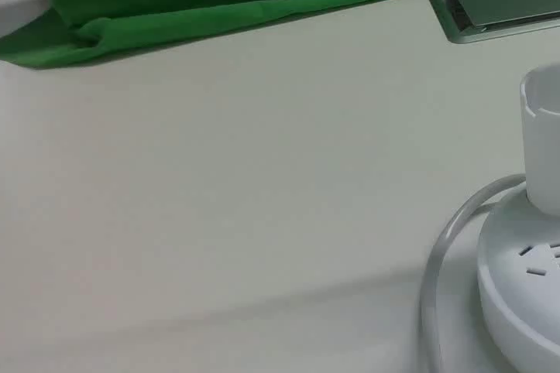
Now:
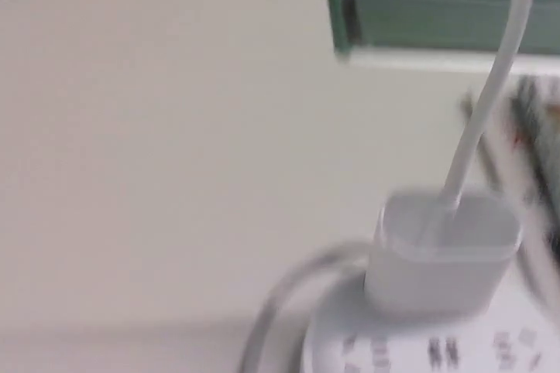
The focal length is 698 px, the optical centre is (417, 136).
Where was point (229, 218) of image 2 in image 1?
[376, 185]
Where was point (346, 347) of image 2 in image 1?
[523, 254]
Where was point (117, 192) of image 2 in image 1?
[265, 185]
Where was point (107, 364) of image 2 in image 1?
[280, 325]
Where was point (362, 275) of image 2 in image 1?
[522, 190]
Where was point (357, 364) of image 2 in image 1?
[540, 267]
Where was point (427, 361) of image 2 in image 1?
out of view
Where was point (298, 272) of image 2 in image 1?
[456, 215]
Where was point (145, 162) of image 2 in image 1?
[286, 158]
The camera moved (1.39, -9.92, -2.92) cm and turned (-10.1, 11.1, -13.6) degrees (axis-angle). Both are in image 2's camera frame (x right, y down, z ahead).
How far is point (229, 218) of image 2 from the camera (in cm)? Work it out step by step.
In image 1: (376, 185)
Lens distortion: small
Without the rotation = (376, 185) rotated by (10.1, -11.1, 13.6) degrees = (241, 34)
Disparity in y = 34 - 218 = -184 px
Pixels from centre = 34 - 136 = -102 px
Depth = (focal length · move down - pixels from centre · move ahead) / disparity = (698 · (-9.92) - (-102) · (-2.92)) / (-184) = (-6924.16 - 297.84) / (-184) = -7222 / (-184) = 39.2 cm
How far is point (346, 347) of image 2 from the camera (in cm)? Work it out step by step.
In image 1: (523, 254)
Lens distortion: small
Without the rotation = (523, 254) rotated by (10.1, -11.1, 13.6) degrees = (372, 135)
Disparity in y = 135 - 347 = -212 px
Pixels from centre = 135 - 136 = -1 px
Depth = (focal length · move down - pixels from centre · move ahead) / disparity = (698 · (-9.92) - (-1) · (-2.92)) / (-212) = (-6924.16 - 2.92) / (-212) = -6927.08 / (-212) = 32.7 cm
